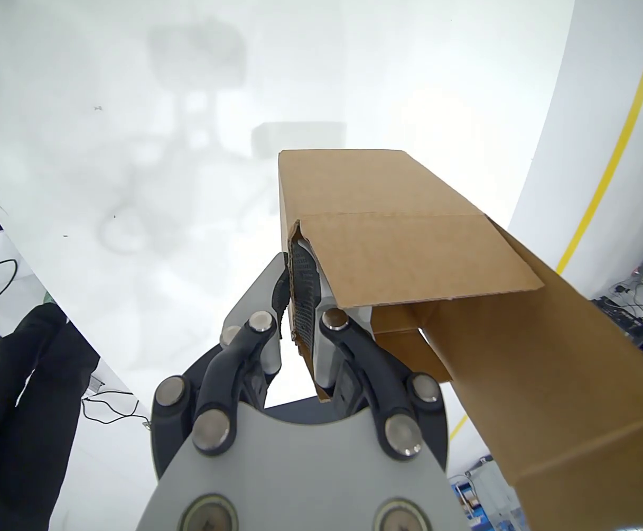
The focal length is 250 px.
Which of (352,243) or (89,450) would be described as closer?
(352,243)

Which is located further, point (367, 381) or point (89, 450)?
point (89, 450)

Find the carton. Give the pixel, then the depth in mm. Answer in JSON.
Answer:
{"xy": [417, 253], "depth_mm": 80}

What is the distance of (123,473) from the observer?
1.82m

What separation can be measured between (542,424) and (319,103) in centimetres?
25.8

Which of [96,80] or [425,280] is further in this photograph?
[96,80]

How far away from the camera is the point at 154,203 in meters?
0.23

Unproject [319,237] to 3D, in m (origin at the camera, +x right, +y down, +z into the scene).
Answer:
(-0.002, -0.009, 0.081)

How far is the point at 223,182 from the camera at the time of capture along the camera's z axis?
9.44 inches

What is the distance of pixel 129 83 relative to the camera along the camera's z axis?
7.06 inches

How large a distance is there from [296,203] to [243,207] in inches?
7.33

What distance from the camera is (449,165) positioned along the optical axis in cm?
29.3

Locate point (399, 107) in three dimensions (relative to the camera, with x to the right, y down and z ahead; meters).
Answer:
(0.075, -0.154, 0.244)

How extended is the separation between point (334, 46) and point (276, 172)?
119mm

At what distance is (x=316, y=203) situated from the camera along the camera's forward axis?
93mm

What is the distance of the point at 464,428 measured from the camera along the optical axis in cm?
313.4

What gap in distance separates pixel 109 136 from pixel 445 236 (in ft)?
0.86

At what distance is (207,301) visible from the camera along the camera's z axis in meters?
0.31
